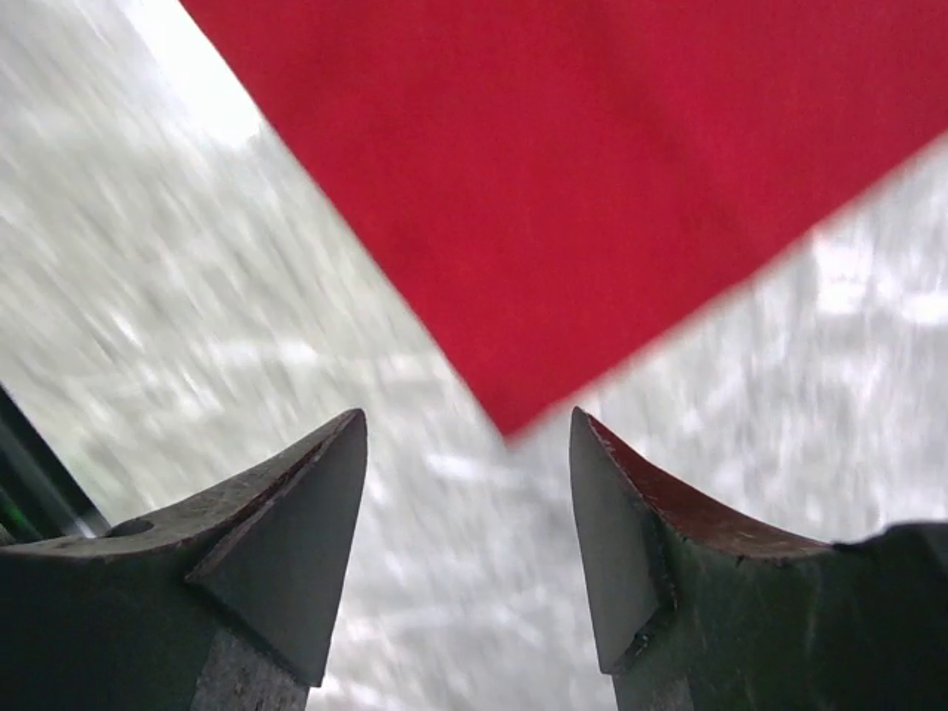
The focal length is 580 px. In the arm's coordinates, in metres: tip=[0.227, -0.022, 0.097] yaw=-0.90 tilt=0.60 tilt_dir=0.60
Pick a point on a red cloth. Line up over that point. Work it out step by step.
Red cloth: pixel (560, 171)
Spot straight below the gripper: (463, 337)
Gap right in the picture ≈ 0.037 m
Gap up in the picture ≈ 0.065 m
Picture right, in the arm's axes = (cos(yaw), sin(yaw)) = (cos(-0.90), sin(-0.90)) = (0.622, -0.783)
Picture up, in the arm's axes = (-sin(yaw), cos(yaw)) = (0.783, 0.622)
Move = gap right × picture right + gap up × picture up = 0.037 × (0.622, -0.783) + 0.065 × (0.783, 0.622) = (0.074, 0.011) m
New position = tip + move = (0.227, -0.022) + (0.074, 0.011) = (0.301, -0.011) m
Distance to move = √(0.074² + 0.011²) = 0.075 m
Lined up before the move (within 0.02 m)? 0.075 ≥ 0.02, so no
